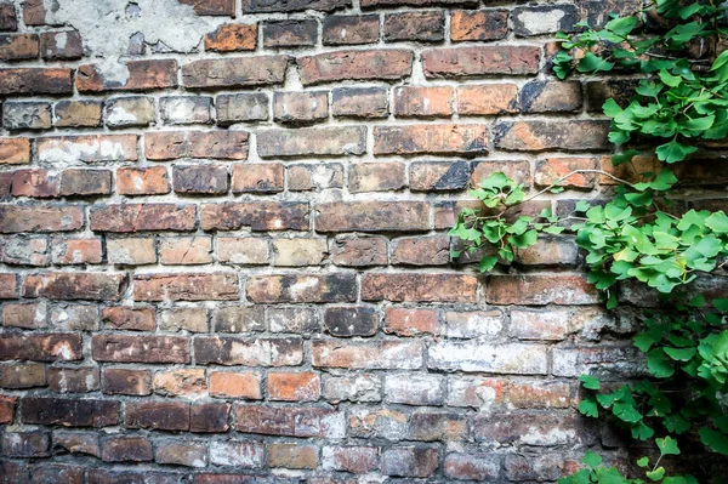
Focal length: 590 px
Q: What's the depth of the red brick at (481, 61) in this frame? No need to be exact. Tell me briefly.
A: Measured from the camera, the red brick at (481, 61) is 126 cm away.
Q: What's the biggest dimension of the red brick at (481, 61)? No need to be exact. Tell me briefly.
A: Taking its longest dimension, the red brick at (481, 61) measures about 25 cm.
